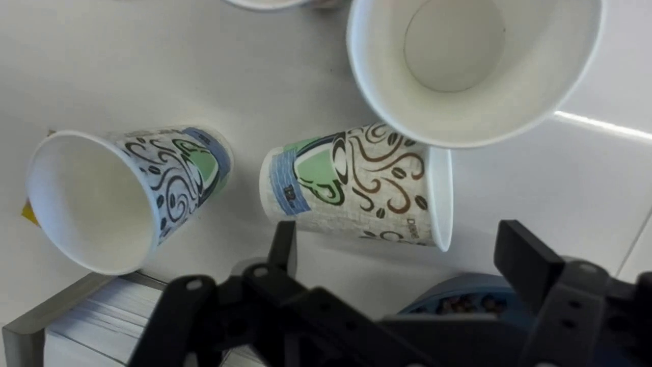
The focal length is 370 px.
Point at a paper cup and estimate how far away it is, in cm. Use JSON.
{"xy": [120, 185], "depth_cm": 27.2}
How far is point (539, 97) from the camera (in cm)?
15.8
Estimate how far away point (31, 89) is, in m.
0.347
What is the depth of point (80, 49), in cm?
31.8
